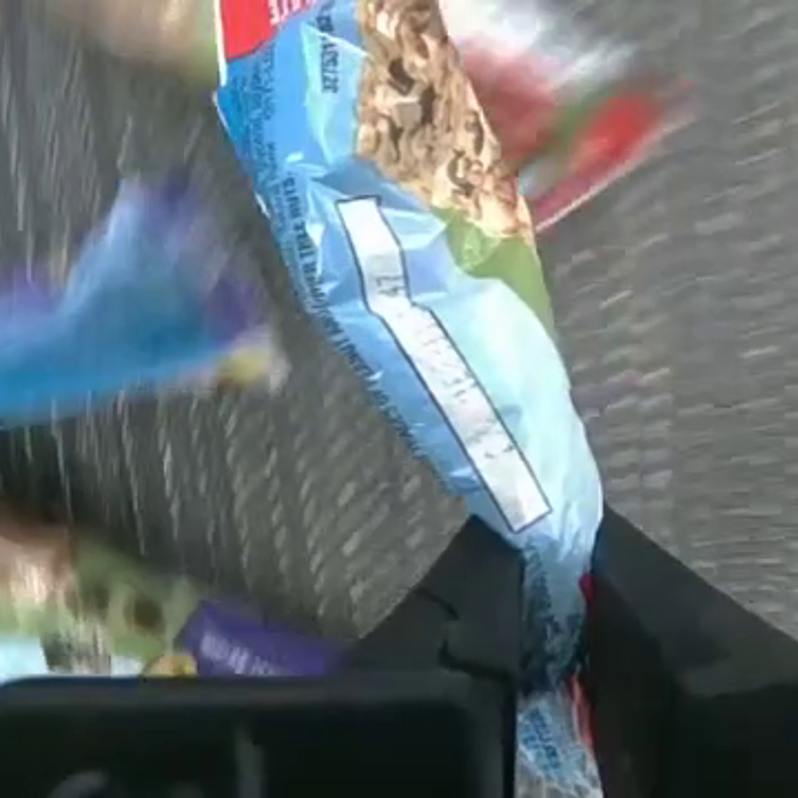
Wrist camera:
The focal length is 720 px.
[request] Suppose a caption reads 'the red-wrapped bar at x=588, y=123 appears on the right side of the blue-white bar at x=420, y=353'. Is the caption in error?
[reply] no
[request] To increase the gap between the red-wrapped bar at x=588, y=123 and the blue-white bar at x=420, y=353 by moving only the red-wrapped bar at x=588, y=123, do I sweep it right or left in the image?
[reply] right
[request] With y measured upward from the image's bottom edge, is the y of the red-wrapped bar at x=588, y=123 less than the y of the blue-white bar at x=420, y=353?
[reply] no
